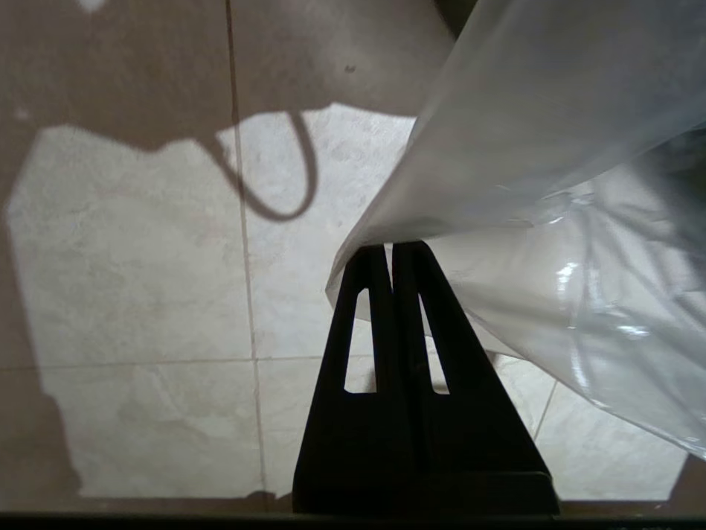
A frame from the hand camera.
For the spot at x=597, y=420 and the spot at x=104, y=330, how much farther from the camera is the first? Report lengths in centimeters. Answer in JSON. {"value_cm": 16.6}
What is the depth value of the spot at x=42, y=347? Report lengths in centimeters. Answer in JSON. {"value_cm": 41.7}
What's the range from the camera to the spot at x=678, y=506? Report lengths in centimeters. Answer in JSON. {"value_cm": 67.5}
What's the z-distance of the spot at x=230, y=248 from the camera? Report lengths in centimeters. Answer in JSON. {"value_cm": 39.3}
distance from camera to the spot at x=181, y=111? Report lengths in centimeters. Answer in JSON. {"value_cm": 33.5}
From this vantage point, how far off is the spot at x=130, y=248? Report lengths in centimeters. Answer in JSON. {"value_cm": 38.1}
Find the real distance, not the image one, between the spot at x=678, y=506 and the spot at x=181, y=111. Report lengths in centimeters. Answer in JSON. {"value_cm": 79.9}
